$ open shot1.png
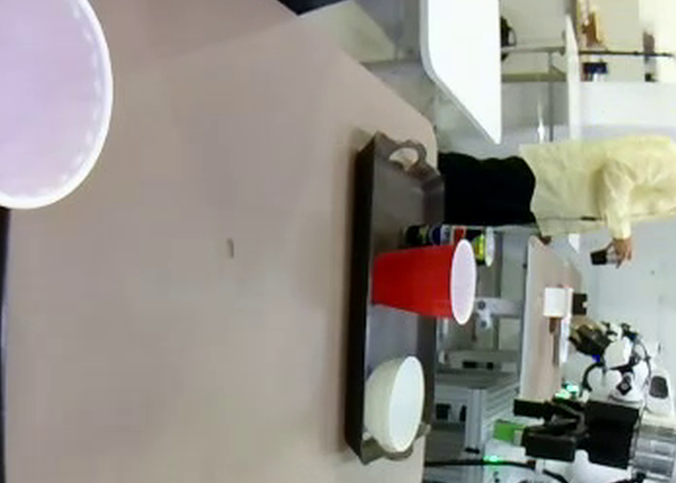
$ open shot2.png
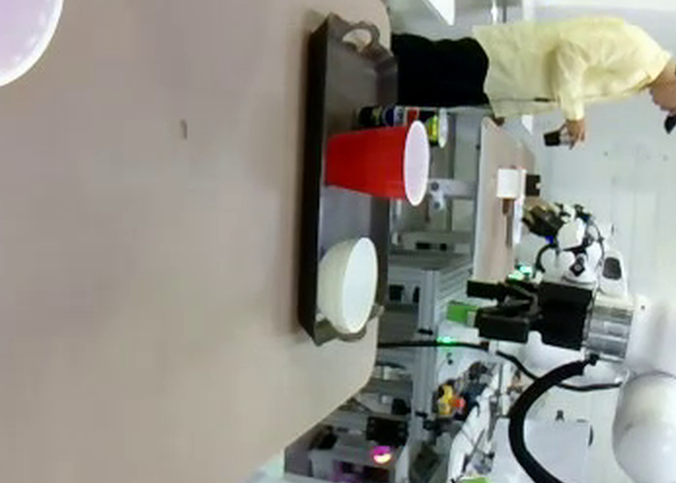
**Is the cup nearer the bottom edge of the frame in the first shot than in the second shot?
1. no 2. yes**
2

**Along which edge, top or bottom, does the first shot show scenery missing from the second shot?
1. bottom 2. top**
2

